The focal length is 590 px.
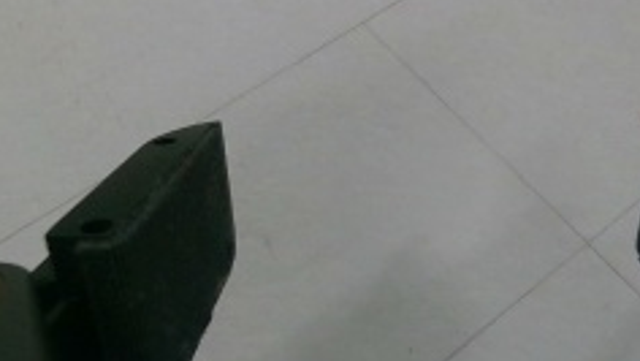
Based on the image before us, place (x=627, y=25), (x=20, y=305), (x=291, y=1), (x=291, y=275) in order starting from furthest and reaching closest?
1. (x=291, y=1)
2. (x=627, y=25)
3. (x=291, y=275)
4. (x=20, y=305)

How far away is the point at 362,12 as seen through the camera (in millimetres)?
183

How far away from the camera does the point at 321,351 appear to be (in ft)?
0.440

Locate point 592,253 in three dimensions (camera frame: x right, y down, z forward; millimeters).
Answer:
(66, 18, 135)

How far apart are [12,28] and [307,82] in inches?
3.77

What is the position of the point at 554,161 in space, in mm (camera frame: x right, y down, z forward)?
(62, -5, 149)

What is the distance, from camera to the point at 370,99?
0.167m

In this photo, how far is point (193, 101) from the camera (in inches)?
6.86

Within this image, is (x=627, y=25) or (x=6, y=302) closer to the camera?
(x=6, y=302)

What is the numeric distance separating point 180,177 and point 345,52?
0.322ft

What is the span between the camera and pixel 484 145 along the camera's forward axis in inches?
6.08

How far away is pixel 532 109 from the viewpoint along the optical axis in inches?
6.20

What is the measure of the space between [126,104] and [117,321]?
0.365ft

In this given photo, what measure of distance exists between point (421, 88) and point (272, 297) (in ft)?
0.234

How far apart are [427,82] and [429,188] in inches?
1.34

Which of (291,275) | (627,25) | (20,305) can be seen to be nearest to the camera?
(20,305)

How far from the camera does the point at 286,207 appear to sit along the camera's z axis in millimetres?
154

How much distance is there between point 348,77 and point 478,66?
3.8 centimetres

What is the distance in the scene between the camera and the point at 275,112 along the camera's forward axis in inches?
6.64

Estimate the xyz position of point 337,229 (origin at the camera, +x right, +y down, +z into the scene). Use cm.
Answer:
(0.5, 1.2, 14.9)

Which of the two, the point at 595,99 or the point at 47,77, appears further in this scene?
the point at 47,77

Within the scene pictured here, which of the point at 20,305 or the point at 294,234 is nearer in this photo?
the point at 20,305

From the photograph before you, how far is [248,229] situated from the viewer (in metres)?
0.152
